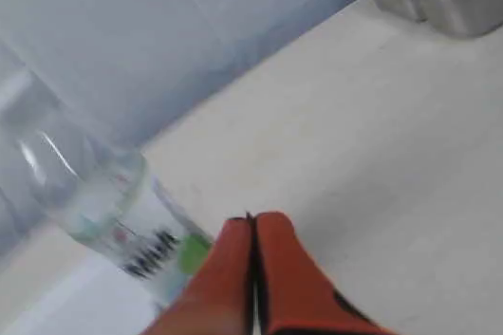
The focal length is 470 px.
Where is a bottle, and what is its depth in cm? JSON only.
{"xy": [100, 191], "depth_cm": 29.9}
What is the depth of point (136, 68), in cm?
73.7
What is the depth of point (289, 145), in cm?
49.8
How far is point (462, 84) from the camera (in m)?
0.44
